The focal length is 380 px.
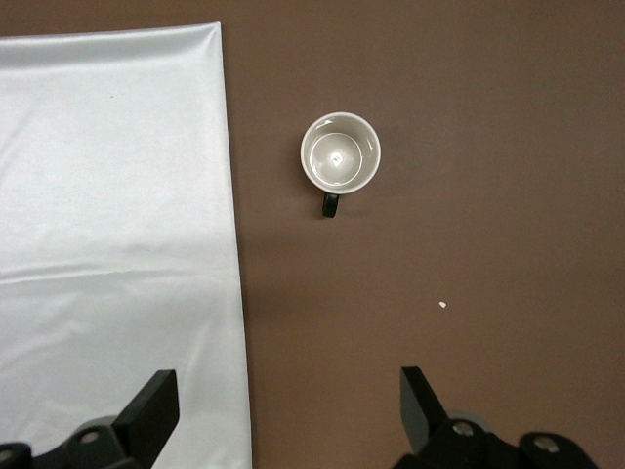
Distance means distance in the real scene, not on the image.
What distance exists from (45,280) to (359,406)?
19.82 inches

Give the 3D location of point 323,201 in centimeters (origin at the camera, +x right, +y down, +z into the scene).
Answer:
(1.2, -4.9, 53.7)

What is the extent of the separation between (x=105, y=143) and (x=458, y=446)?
57.4 cm

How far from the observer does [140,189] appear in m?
0.535

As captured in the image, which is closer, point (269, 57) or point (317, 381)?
point (269, 57)

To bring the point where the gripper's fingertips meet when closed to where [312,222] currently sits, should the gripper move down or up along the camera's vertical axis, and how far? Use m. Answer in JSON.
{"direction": "up", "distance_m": 0.079}

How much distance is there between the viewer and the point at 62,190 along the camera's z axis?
53.5 cm

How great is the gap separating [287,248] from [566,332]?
17.12 inches

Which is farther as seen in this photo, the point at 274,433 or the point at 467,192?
the point at 274,433

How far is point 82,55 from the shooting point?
0.512 meters

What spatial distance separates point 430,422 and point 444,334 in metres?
0.483

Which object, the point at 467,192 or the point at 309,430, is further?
the point at 309,430

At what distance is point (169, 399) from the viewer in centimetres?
14.1

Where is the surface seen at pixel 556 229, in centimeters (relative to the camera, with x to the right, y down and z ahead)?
(34.8, -1.0, 54.1)

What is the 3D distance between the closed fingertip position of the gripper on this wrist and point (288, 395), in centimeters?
44.6

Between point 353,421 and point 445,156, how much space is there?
0.417 m

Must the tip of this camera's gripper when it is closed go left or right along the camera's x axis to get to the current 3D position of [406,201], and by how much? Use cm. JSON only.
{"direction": "right", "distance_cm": 14.1}

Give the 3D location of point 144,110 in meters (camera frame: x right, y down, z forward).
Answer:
(-0.238, -0.174, 0.522)

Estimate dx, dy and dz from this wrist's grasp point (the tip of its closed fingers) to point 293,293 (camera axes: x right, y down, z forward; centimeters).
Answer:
(-2.1, 2.4, 38.9)

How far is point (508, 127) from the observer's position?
525 mm

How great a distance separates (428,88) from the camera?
52.0 cm

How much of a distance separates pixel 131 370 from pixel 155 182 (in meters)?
0.285

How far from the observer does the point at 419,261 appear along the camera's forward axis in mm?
547

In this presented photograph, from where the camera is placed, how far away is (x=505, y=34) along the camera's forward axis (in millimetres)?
511

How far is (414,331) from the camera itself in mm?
559
